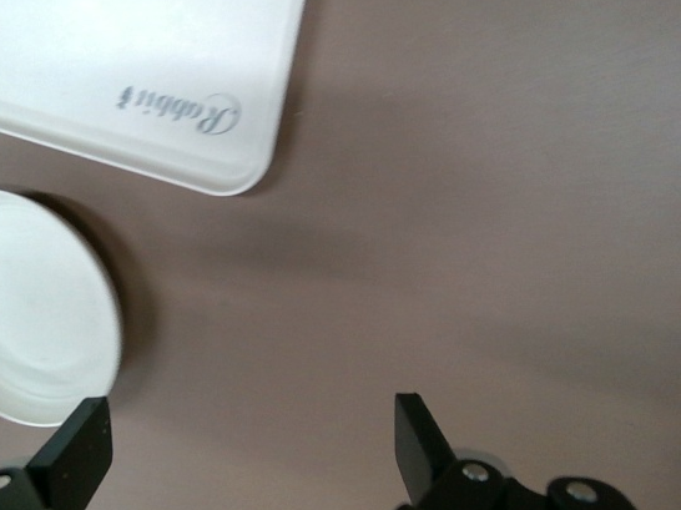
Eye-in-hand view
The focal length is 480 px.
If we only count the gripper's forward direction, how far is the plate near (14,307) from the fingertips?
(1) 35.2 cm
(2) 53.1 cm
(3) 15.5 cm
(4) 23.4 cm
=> 4
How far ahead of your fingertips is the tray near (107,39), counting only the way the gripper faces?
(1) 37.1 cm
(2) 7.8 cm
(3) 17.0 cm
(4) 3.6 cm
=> 3
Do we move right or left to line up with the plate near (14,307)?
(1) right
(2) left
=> 2
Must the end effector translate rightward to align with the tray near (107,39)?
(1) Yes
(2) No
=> 2
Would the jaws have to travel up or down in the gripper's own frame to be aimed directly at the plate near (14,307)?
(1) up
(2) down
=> 2
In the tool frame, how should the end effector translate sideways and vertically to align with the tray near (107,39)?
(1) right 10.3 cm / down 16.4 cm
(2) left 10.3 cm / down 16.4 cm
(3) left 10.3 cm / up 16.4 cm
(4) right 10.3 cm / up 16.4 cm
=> 3
